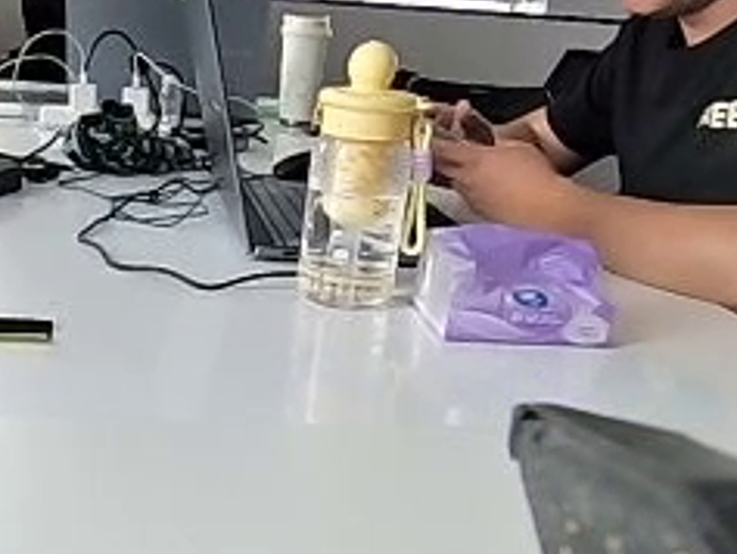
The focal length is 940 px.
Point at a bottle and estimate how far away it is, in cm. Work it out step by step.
Position in the image: (371, 160)
Edge pixels: (355, 305), (381, 45)
Span in pixels = sqrt((381 - 355)**2 + (305 - 45)**2) = 261 px
True span ~ 18.6 cm
Distance from the camera = focal length * true span / span in pixels = 940 * 18.6 / 261 = 67.0 cm
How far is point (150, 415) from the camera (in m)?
0.51
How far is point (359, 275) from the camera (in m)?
0.70
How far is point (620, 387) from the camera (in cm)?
60.2
